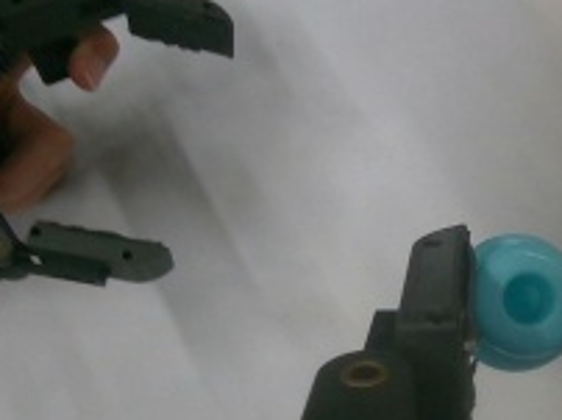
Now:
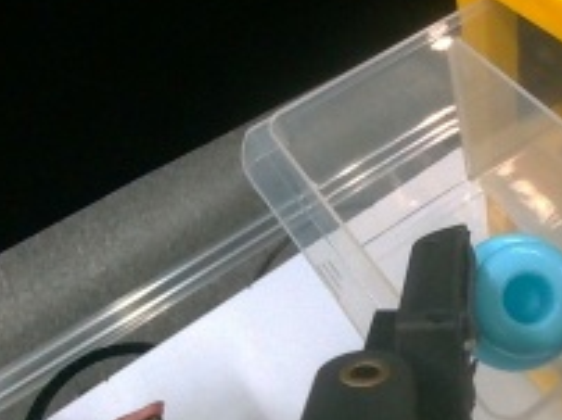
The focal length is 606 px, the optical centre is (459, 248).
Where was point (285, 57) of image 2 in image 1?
out of view
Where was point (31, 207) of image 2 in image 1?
out of view
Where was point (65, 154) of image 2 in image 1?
out of view
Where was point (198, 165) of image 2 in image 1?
out of view
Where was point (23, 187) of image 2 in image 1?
out of view
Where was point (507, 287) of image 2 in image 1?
moved
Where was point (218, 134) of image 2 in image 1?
out of view
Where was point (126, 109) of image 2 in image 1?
out of view
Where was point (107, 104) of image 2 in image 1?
out of view
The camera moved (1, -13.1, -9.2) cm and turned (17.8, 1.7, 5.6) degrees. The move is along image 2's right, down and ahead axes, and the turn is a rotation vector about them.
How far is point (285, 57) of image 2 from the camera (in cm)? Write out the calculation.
Match in image 1: out of view, so can't triangulate
Depth by eye ≈ 132.4 cm
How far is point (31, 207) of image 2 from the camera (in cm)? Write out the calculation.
Match in image 1: out of view, so can't triangulate
Depth by eye ≈ 123.0 cm
